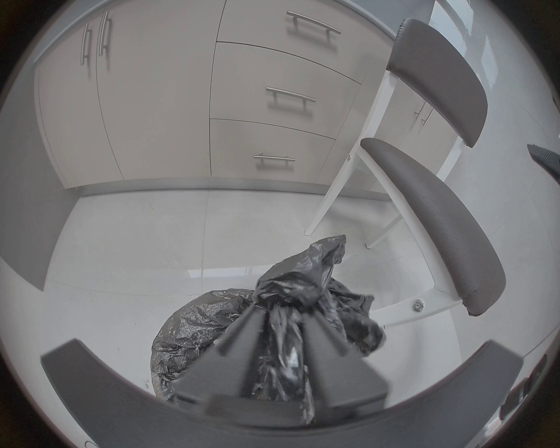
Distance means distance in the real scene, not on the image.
Euclidean the point at (267,97)–the point at (396,292): 91.6 cm
the point at (375,281) camera depth: 56.1 cm
the point at (267,97) z-depth: 35.8 cm
distance camera to the point at (204,281): 41.6 cm
camera-to-point at (396,292) distance: 55.0 cm
the point at (374,118)-to-point at (245,215) depth gap: 35.1 cm
the point at (375,281)–the point at (278,197) distance: 59.5 cm
